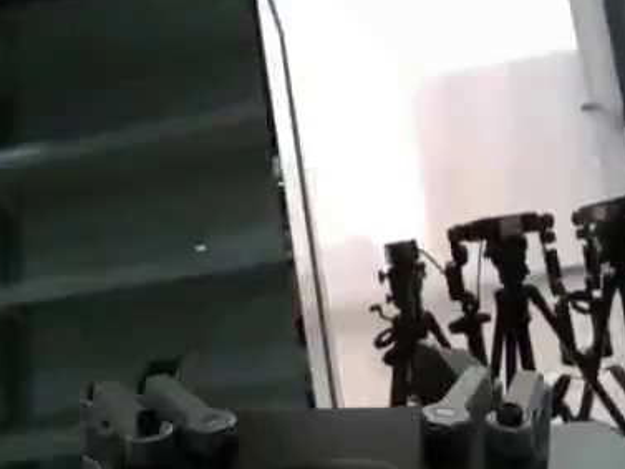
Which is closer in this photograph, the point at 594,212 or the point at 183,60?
the point at 594,212

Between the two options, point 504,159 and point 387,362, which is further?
point 504,159

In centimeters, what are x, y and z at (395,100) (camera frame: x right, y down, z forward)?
(26.7, -43.5, 180.3)

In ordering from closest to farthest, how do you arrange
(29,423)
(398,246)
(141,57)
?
(398,246), (29,423), (141,57)

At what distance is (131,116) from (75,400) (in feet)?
2.90

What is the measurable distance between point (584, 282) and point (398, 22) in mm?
1002

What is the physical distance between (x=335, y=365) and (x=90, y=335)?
73.5cm

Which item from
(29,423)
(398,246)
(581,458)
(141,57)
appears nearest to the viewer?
(581,458)

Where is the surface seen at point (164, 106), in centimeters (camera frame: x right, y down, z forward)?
(-46.6, -40.1, 172.5)

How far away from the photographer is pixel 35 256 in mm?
1683

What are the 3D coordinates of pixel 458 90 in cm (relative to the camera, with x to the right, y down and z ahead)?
(47.0, -46.5, 179.7)

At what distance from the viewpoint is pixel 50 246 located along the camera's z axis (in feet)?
5.52

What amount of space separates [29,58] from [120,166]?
46.5cm

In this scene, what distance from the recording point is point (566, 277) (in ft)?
5.35

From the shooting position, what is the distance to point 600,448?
21.77 inches

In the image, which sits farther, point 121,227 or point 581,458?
point 121,227

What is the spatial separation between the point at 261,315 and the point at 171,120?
0.60 meters

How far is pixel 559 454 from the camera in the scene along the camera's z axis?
55.2cm

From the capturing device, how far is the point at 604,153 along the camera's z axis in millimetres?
1758

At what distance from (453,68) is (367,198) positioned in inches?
19.99

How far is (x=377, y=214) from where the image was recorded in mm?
1764

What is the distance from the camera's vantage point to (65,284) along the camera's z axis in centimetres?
124.7

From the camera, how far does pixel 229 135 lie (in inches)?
54.56
